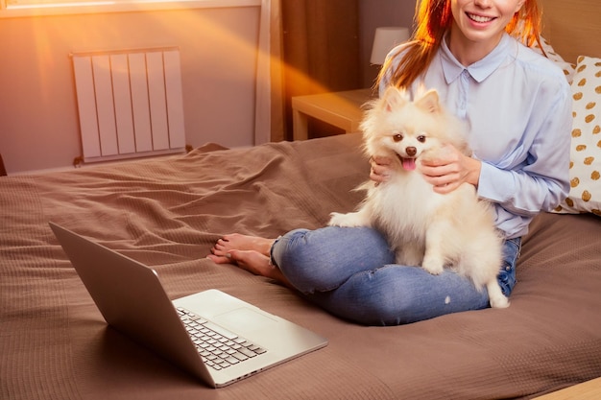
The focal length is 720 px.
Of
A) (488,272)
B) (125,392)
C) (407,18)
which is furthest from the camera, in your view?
(407,18)

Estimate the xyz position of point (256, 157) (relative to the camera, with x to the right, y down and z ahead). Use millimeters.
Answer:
(-163, -158, 2682)

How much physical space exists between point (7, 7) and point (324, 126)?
191 cm

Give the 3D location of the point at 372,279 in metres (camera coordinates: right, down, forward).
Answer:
(0.15, 0.17, 1.53)

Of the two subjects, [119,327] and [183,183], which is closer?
[119,327]

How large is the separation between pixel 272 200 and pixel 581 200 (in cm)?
92

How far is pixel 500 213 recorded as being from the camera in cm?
178

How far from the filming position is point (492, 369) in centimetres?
135

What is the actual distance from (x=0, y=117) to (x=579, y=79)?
3.05 meters

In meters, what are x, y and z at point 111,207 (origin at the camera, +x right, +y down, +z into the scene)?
(-0.60, 0.02, 2.29)

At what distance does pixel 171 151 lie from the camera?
4.37 metres

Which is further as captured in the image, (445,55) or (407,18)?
(407,18)

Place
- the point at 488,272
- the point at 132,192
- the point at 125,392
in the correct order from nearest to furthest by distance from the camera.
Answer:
the point at 125,392 → the point at 488,272 → the point at 132,192

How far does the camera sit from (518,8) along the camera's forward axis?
176 cm

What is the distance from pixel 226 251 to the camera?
1926mm

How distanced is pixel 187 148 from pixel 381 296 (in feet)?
10.2

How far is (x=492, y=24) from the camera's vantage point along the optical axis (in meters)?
1.71

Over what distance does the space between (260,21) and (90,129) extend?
3.94 feet

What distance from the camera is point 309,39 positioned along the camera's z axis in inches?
168

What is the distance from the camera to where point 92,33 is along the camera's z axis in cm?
403

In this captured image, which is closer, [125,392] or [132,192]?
[125,392]

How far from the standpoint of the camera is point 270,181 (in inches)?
96.3

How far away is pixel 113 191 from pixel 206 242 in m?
0.55
